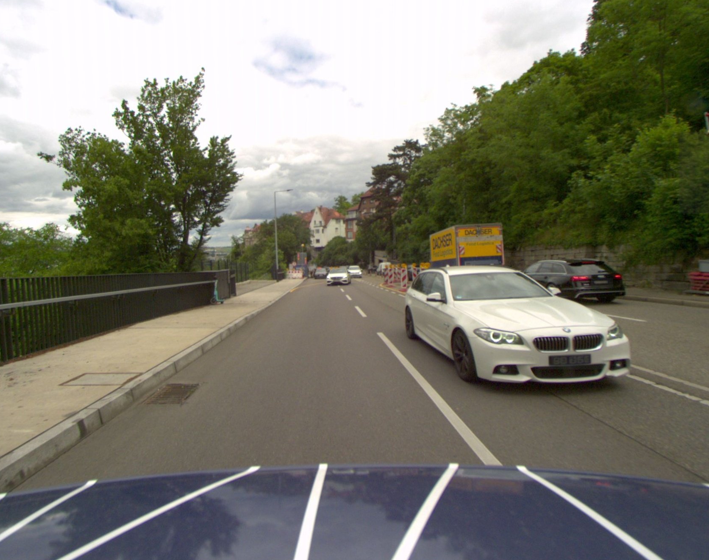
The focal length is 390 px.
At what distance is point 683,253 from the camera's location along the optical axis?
45.5 feet

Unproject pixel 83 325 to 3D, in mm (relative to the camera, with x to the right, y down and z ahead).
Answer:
(-5637, 951, 7567)

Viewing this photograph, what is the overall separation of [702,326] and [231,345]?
10341 mm

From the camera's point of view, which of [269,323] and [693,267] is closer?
[269,323]

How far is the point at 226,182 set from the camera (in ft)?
48.4

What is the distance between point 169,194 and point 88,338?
720 centimetres

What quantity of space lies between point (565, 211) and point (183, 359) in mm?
20009

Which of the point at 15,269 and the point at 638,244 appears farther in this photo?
the point at 15,269

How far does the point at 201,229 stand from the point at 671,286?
56.8 feet

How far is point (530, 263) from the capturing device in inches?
910

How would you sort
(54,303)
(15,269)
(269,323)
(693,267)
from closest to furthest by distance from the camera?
(54,303) → (269,323) → (693,267) → (15,269)

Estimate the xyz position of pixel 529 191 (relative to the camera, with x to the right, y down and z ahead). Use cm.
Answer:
(1020, -524, 2364)

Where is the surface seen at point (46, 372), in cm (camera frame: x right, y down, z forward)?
(-475, 142, 558)

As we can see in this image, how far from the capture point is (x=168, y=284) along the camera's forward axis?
39.0 ft

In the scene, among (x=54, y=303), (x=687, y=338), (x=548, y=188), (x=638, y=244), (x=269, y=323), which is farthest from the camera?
(x=548, y=188)

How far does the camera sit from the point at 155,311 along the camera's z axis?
10912 mm

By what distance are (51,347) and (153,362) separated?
220cm

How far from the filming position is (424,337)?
22.4 ft

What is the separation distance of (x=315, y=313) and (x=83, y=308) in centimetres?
759

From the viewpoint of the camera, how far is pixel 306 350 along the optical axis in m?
7.82

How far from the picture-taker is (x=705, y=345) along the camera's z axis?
23.7 feet

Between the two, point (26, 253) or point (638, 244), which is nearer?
point (638, 244)

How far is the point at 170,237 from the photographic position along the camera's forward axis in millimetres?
14080
